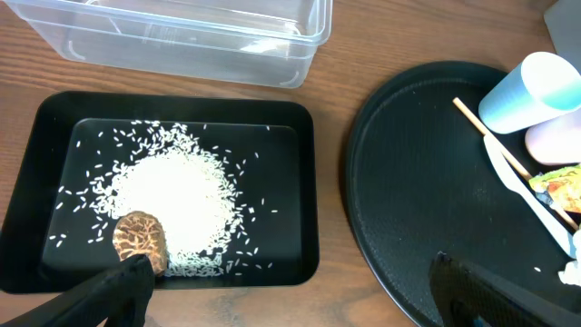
1. Point (x=444, y=82): how much farther than the shallow black tray at (x=300, y=183)?
7.5 centimetres
2. Compute the depth of point (x=322, y=104) in camera coordinates.
37.2 centimetres
3. Estimate the true distance between the shallow black tray at (x=300, y=183) and point (x=322, y=104).
10.9 centimetres
4. Depth to point (x=412, y=167), please.
35.6 centimetres
5. Let me know the depth of point (x=67, y=114).
30.5 centimetres
6. Looking at this photo, is point (x=89, y=311) or point (x=243, y=309) farther from where the picture was taken?
point (x=243, y=309)
7. How far into the scene is point (x=269, y=123), counting from the camera?
34.6 centimetres
